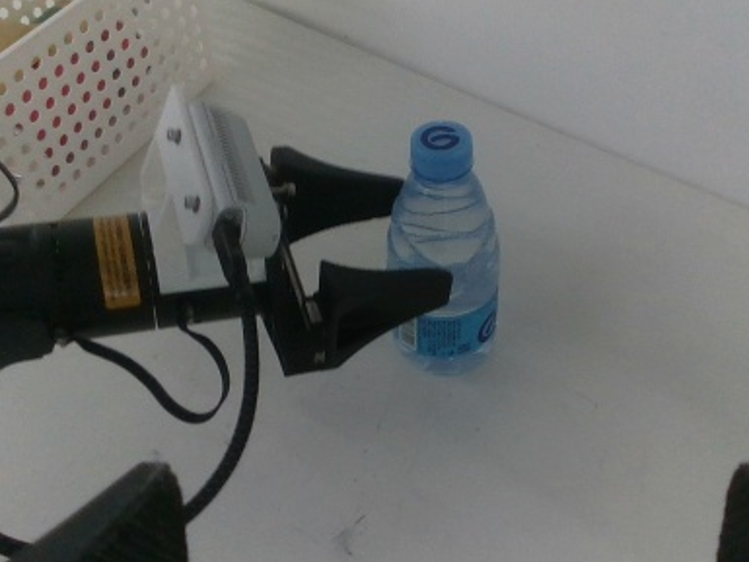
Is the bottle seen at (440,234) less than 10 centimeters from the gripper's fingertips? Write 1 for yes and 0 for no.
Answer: 0
